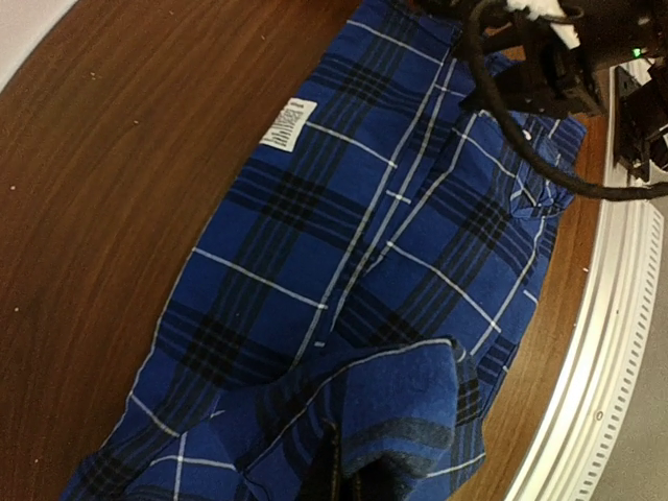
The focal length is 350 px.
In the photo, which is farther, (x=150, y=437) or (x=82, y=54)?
(x=82, y=54)

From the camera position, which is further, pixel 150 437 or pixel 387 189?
pixel 387 189

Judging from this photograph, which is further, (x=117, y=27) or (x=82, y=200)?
(x=117, y=27)

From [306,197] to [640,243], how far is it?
394mm

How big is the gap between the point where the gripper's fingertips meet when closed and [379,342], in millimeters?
149

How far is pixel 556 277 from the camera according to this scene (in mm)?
297

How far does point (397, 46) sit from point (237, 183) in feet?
0.636

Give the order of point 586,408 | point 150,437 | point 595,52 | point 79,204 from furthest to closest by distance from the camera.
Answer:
point 586,408, point 79,204, point 150,437, point 595,52

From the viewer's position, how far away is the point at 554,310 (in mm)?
291

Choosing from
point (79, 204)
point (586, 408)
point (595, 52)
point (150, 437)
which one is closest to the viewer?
point (595, 52)

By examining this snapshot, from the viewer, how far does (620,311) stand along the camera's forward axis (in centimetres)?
30.2

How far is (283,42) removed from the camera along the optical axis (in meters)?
0.299

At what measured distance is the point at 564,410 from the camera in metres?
0.277

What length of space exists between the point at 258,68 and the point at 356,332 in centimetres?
25.3

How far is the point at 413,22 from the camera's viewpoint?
0.276 m

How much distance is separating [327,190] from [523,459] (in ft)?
0.981

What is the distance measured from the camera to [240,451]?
0.657 feet

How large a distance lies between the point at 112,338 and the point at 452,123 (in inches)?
13.29

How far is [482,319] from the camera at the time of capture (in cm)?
25.1

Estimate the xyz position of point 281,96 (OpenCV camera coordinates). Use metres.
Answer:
(-0.055, -0.148, 0.289)

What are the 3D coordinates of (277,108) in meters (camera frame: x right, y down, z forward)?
(-0.058, -0.135, 0.286)

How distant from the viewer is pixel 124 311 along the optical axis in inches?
9.54

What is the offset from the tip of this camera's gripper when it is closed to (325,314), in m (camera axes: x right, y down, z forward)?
(-0.013, -0.016, 0.145)

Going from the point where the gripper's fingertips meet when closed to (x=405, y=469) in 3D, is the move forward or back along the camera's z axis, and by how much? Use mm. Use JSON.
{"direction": "back", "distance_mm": 18}

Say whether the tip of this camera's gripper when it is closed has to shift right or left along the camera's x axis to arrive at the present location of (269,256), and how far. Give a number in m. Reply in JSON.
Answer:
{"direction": "left", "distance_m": 0.052}

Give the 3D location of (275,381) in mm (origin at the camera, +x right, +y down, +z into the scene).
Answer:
(-42, 75, 208)

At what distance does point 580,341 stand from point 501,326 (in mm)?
123
